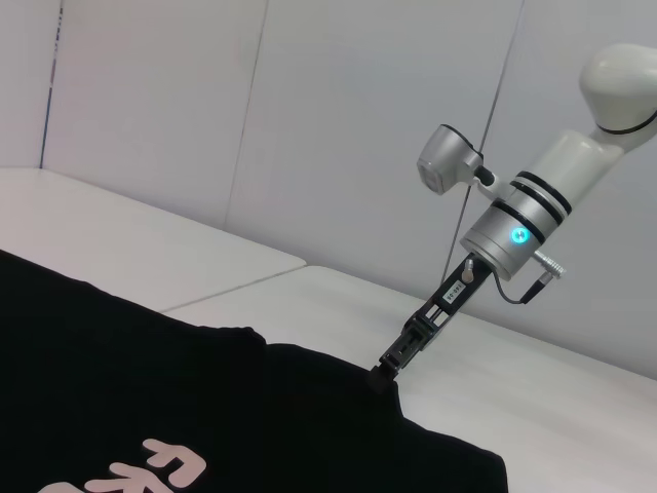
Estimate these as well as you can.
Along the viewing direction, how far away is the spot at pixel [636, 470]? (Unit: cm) Roughly 53.1 centimetres.
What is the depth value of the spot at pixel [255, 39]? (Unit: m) Roughly 0.970 metres.
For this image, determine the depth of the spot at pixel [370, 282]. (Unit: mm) Roughly 935 millimetres from the viewpoint.
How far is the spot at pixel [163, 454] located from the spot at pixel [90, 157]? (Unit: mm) Straight line: 823 millimetres.
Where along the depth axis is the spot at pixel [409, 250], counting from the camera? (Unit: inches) The spot at pixel [409, 250] sits about 36.3 inches away.
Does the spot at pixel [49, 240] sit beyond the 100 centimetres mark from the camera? No
